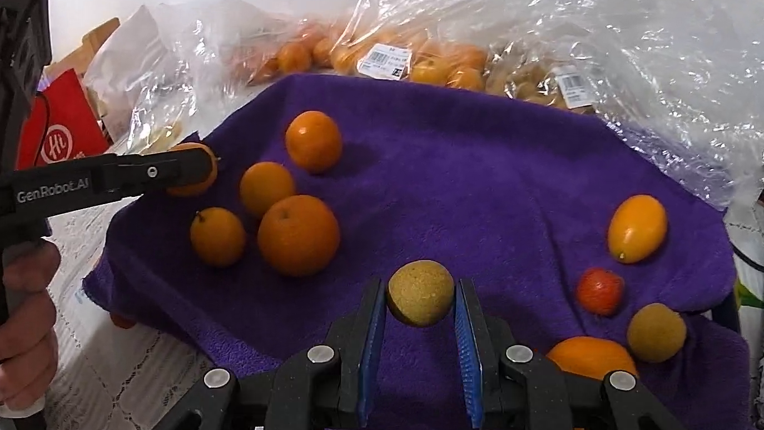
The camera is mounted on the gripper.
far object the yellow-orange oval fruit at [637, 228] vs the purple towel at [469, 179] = the purple towel
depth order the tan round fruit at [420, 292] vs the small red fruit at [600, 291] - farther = the small red fruit
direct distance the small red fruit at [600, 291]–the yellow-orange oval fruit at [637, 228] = 45 millimetres
